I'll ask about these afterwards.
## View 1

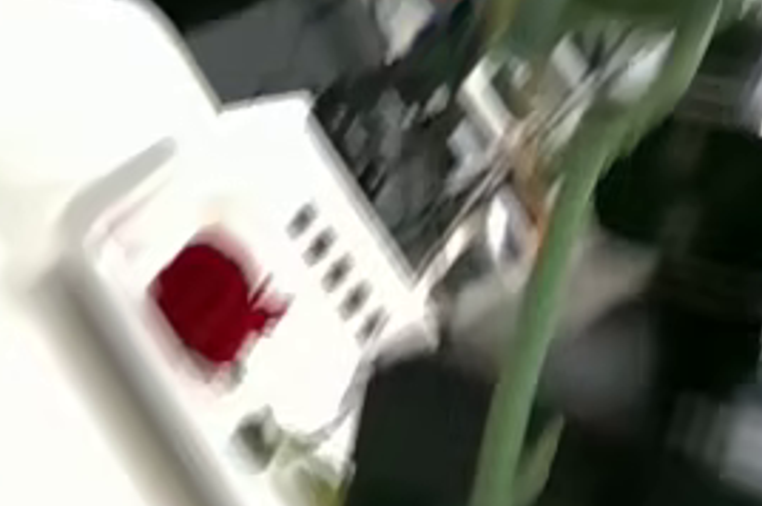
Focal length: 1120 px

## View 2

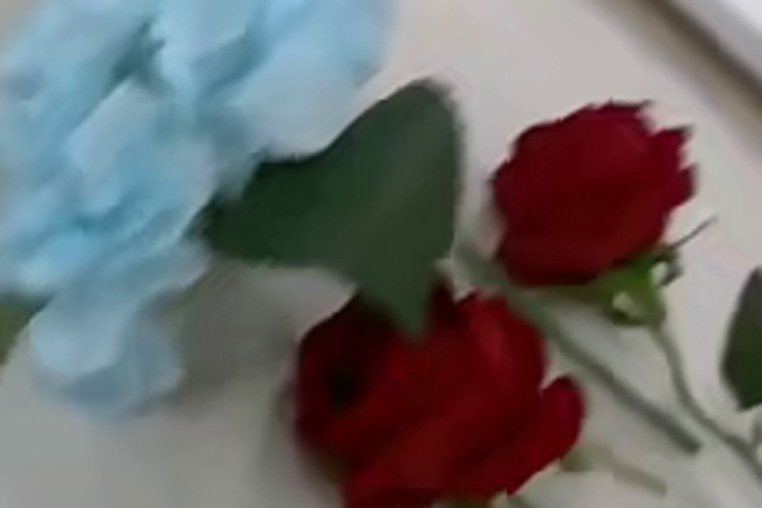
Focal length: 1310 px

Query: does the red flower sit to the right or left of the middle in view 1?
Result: Left
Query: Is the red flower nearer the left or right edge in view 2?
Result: Right
